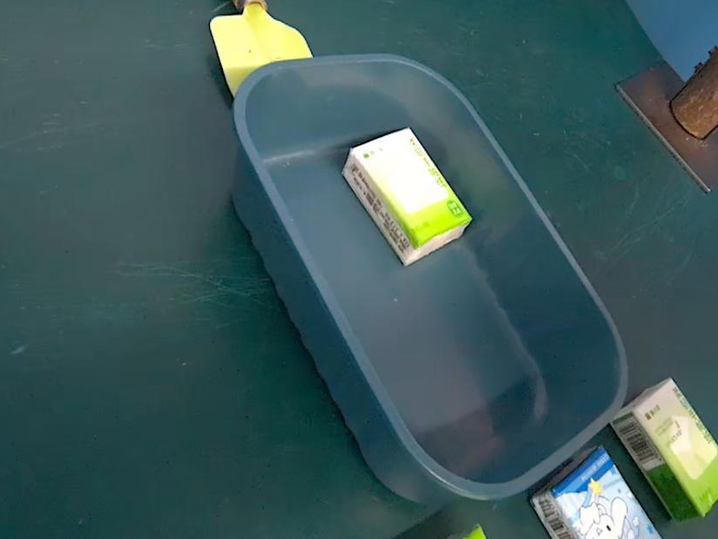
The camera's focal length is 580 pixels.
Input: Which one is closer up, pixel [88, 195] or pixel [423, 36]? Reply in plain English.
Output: Should be pixel [88, 195].
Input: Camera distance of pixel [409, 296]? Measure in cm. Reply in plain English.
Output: 35.1 cm from the camera.
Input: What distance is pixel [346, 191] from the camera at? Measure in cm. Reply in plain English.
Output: Around 37.1 cm.
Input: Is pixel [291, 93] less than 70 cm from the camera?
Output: yes
